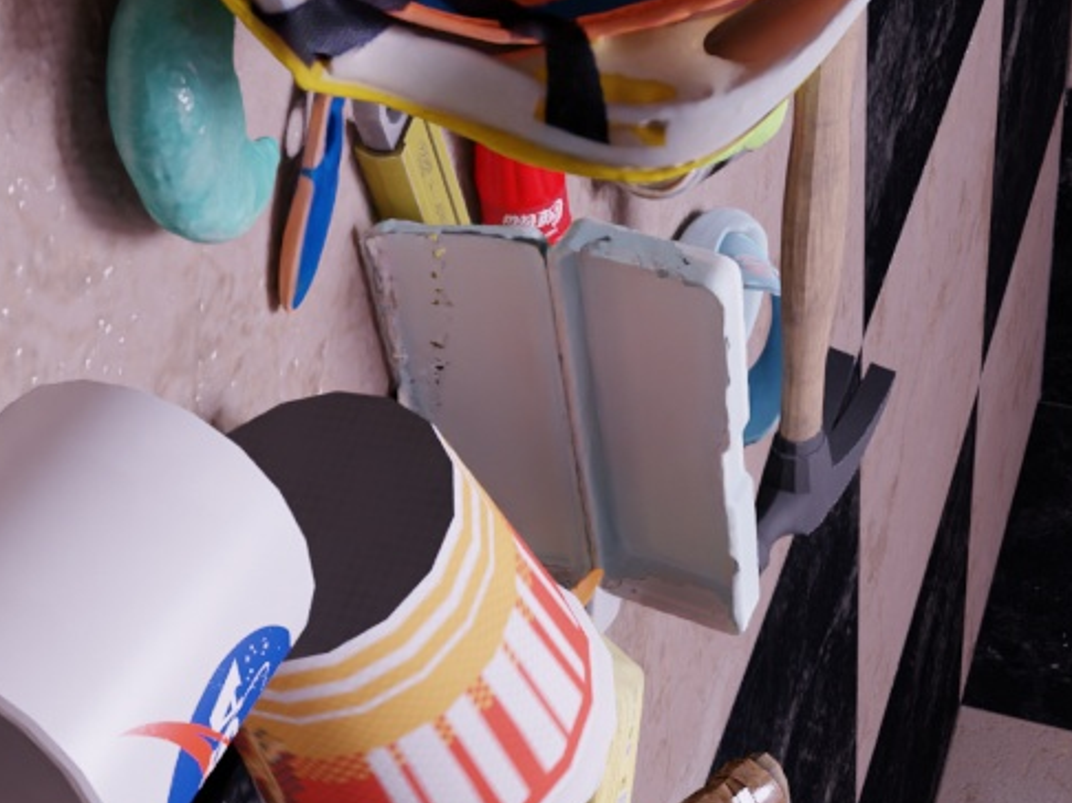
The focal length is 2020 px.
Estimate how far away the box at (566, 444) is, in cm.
74.9
